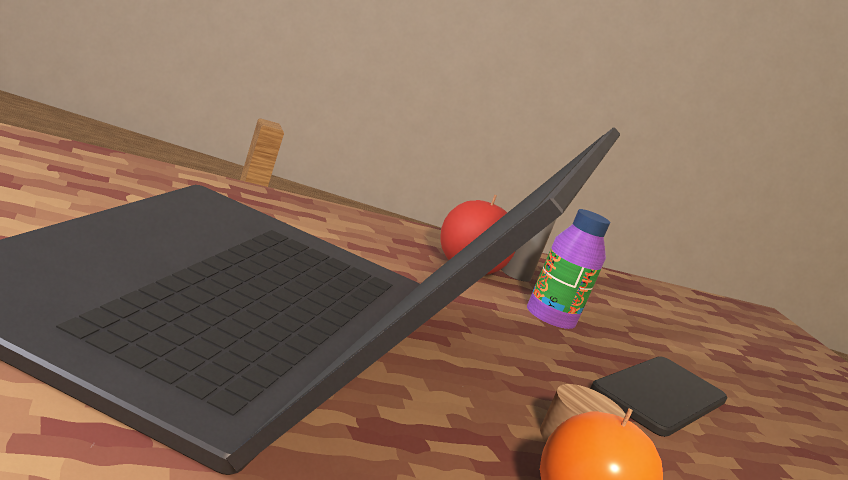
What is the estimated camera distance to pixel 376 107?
3809 mm

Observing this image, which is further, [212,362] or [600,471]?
[212,362]

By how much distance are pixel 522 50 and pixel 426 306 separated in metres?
3.527

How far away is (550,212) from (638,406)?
351mm

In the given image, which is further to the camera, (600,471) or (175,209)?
(175,209)

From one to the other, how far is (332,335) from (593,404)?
0.178m

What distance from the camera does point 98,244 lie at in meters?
0.586

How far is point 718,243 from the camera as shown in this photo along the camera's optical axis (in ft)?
13.635

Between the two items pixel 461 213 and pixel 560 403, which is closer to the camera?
pixel 560 403

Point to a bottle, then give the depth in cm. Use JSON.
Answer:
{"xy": [570, 271], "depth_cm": 76.4}

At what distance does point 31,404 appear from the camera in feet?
1.396

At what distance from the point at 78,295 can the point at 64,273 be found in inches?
1.08

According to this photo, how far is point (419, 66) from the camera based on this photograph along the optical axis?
376.3 centimetres

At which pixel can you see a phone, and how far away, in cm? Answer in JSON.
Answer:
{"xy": [661, 395], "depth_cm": 69.3}

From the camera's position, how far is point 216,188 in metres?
0.808

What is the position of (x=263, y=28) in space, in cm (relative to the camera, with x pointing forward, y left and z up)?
(365.9, 66.9, 88.1)

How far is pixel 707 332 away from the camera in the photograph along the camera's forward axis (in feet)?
3.022

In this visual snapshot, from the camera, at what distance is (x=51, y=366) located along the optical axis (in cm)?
44.1

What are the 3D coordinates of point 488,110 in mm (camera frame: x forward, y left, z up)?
(3852, -283, 568)
